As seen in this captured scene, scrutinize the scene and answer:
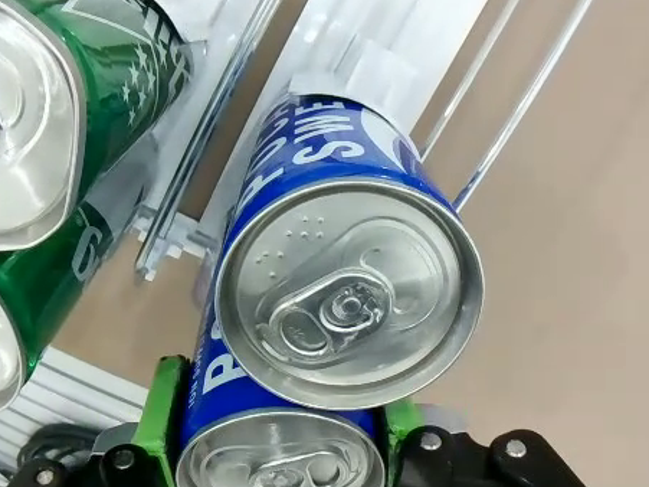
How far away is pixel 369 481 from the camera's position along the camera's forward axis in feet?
0.383

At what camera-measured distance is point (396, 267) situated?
8.9 centimetres

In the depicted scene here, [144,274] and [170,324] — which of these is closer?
[144,274]

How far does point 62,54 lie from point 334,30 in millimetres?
145

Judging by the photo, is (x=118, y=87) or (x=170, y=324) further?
(x=170, y=324)

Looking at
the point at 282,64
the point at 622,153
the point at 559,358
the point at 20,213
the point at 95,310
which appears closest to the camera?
the point at 20,213

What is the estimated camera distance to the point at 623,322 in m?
0.281

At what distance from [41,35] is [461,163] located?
0.195m

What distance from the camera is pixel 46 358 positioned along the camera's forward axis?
0.447 m

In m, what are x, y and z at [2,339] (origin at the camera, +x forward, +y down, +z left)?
(0.100, 0.021, 0.072)

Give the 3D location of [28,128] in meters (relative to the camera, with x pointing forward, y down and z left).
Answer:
(0.080, -0.020, 0.052)

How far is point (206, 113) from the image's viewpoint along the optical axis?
21.0 centimetres

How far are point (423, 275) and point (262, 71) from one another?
0.475ft

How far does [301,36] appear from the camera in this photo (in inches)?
7.86

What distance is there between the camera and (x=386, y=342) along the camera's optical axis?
0.094 metres

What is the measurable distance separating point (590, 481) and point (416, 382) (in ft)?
1.190

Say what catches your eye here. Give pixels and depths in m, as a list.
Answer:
- blue can [277,473]: 0.113 m

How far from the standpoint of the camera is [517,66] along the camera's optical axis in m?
0.215
